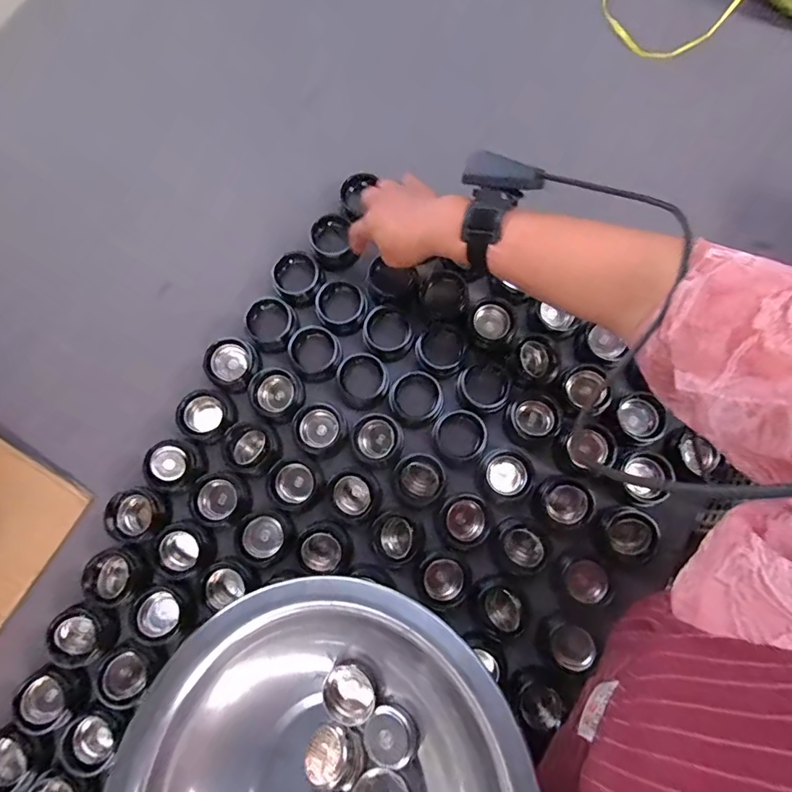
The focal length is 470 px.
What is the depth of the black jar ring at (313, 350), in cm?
57.7
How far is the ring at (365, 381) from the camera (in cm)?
57.1
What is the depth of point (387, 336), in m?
0.572
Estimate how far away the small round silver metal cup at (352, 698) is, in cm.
38.0
